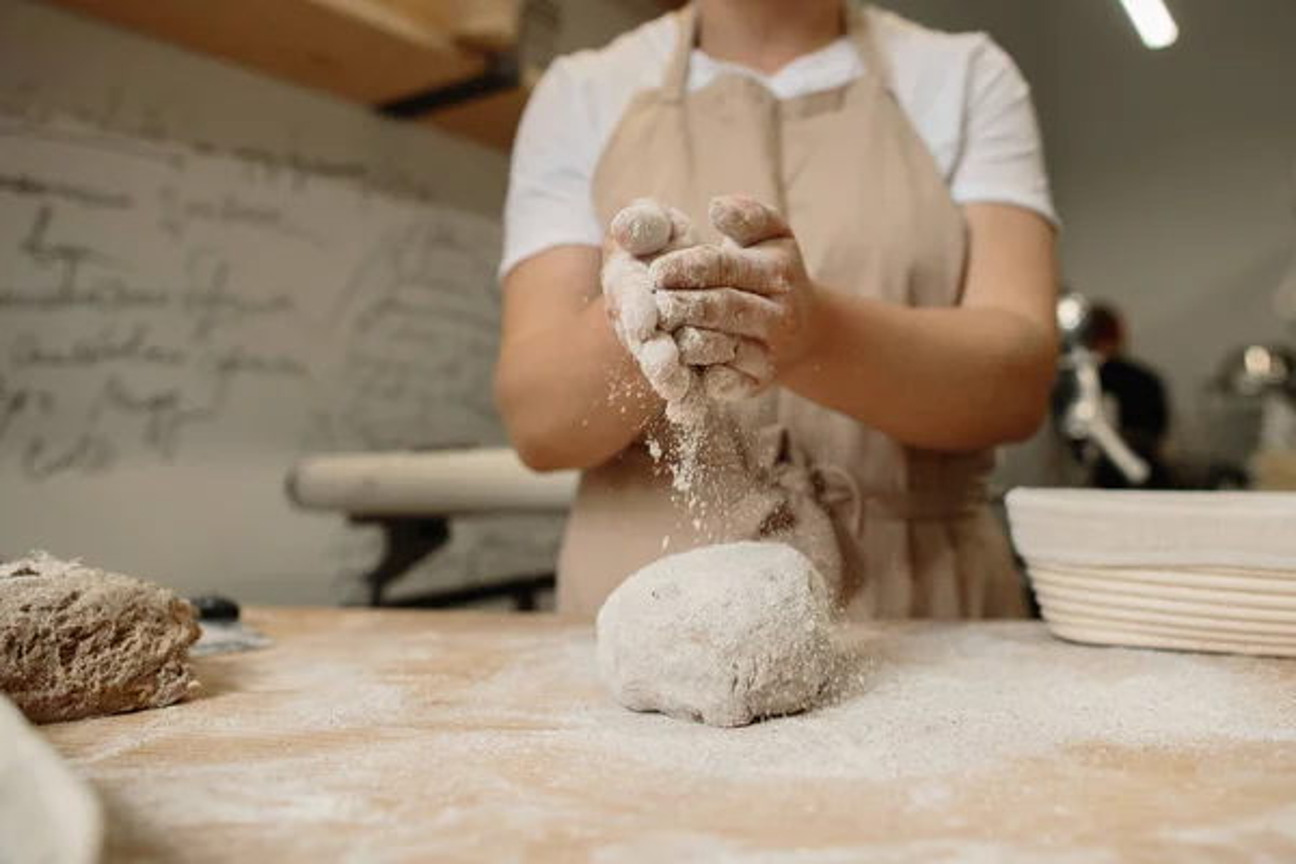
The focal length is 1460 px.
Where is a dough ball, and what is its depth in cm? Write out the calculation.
Pixel: (720, 636)
Edges: (599, 649), (830, 623)
Apparent size = √((830 − 599)² + (649 − 623)²) = 232 px
Physical size ≈ 16.0 cm
Depth = focal length × physical size / apparent size = 1460 × 16.0 / 232 = 100.7 cm
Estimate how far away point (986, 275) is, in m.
1.35
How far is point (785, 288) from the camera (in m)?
1.05
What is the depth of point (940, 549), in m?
1.37
